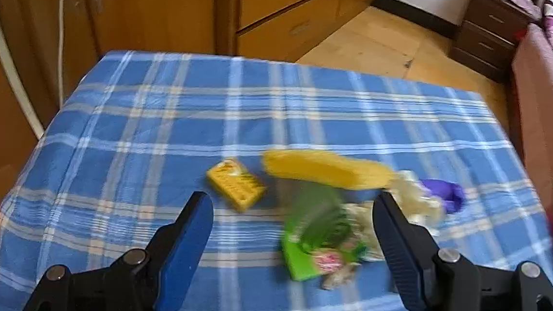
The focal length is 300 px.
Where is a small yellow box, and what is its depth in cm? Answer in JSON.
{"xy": [231, 178], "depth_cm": 22.7}
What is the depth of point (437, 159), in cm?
29.6
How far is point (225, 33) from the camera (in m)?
0.848
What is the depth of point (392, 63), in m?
1.552
